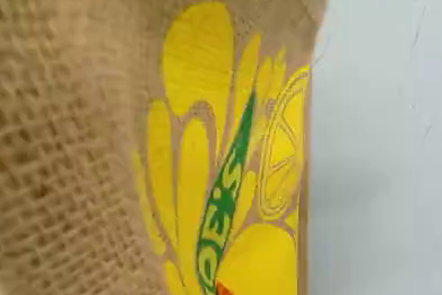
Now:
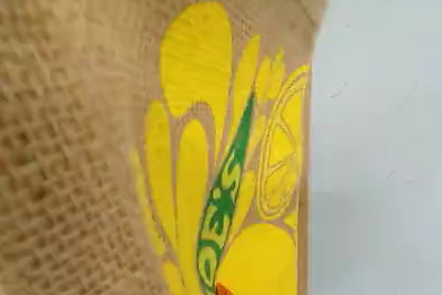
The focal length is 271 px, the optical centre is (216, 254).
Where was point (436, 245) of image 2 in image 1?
out of view
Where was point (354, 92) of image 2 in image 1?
[344, 50]
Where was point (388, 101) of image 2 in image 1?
[394, 45]
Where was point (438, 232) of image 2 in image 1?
out of view
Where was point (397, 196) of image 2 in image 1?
out of view
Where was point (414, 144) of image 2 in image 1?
out of view
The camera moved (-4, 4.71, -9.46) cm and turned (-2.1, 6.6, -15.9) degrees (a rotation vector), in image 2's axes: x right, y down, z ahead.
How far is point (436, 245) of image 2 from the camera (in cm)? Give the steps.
In image 1: out of view, so can't triangulate
Estimated depth ≈ 48.0 cm
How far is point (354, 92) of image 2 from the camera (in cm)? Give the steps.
In image 1: (344, 50)
Lens distortion: small
Without the rotation = (344, 50) rotated by (2.1, -6.6, 15.9) degrees = (360, 84)
Shift in y = 84 - 92 = -8 px, too small to triangulate
Estimated depth ≈ 40.8 cm
